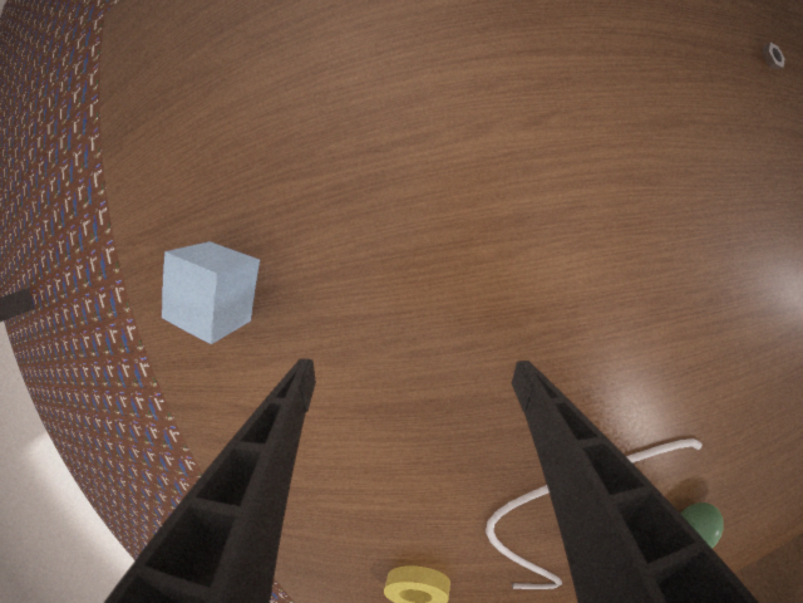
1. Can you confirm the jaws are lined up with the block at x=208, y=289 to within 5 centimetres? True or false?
false
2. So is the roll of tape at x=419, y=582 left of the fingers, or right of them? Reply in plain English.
Right, I think.
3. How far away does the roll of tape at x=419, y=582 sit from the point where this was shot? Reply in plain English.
The roll of tape at x=419, y=582 sits about 24 centimetres away.
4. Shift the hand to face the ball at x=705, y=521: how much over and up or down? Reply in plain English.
The offset is 23 centimetres to the right and 14 centimetres down.
